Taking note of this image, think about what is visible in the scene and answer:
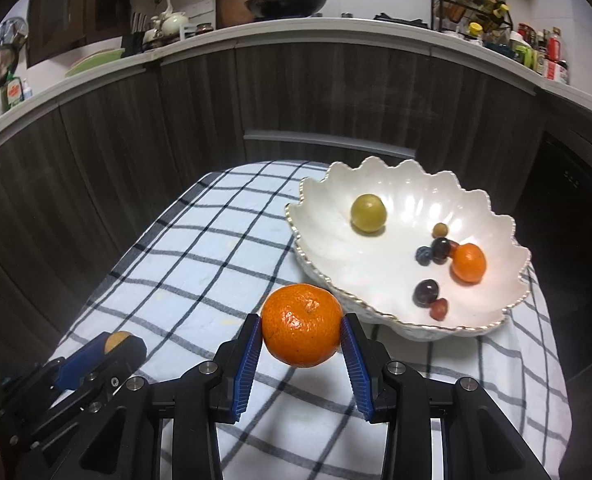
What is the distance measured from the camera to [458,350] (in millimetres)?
193

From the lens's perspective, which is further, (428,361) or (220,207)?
(220,207)

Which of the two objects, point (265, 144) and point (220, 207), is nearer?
point (220, 207)

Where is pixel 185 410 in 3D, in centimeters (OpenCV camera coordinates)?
(-3.2, 4.7, 5.4)

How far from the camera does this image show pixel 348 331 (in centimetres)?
10.0

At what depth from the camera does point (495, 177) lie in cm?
61.8

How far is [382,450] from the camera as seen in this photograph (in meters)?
0.136

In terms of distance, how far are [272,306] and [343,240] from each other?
205mm

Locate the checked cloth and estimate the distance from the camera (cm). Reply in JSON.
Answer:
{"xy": [199, 264], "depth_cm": 29.0}

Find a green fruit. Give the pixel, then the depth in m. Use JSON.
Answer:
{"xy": [369, 213], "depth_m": 0.297}

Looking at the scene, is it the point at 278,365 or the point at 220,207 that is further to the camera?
the point at 220,207

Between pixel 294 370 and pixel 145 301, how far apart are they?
0.603 feet

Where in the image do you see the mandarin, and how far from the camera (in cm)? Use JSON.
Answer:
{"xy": [301, 324], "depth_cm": 10.8}

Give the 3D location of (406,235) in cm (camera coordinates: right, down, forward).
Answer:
(14.6, -0.7, 31.4)

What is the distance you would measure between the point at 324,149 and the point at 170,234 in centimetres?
60.2

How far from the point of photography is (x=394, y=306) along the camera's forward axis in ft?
0.767

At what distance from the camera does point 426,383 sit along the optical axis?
0.219ft

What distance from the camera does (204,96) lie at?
30.09 inches

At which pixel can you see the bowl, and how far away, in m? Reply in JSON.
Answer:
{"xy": [498, 232], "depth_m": 0.247}

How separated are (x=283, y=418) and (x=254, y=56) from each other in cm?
86.2

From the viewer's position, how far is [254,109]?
760mm
